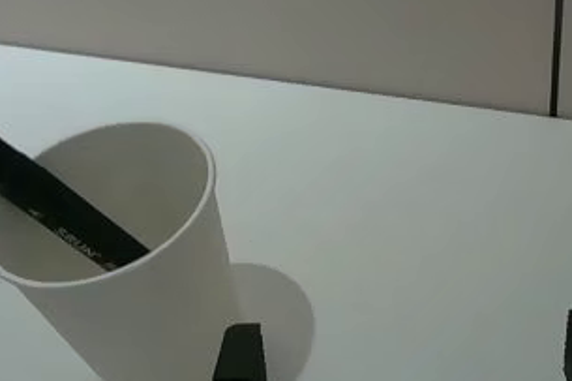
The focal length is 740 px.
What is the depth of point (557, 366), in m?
0.345
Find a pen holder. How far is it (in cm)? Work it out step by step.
Pixel: (149, 320)
Endpoints: (60, 334), (214, 180)
Apparent size = √((214 - 60)² + (334 - 180)²) = 218 px
Actual size ≈ 7.9 cm
Depth = focal length × actual size / apparent size = 740 × 7.9 / 218 = 26.8 cm
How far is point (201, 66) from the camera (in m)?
0.536
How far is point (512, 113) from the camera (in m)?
0.475
